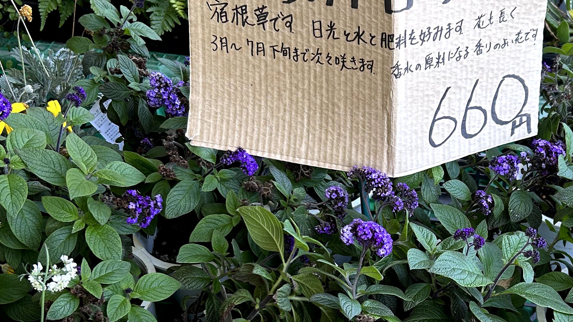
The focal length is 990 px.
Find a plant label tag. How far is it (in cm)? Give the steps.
Pixel: (365, 13)
Edges: (191, 13), (542, 9)
Size in pixels = √((542 - 191)² + (13 - 9)²) = 351 px
True size ≈ 24.7 cm
Distance = focal length × true size / size in pixels = 990 × 24.7 / 351 = 69.7 cm
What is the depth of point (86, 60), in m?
0.941
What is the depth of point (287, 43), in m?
0.711
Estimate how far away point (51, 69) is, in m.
0.908
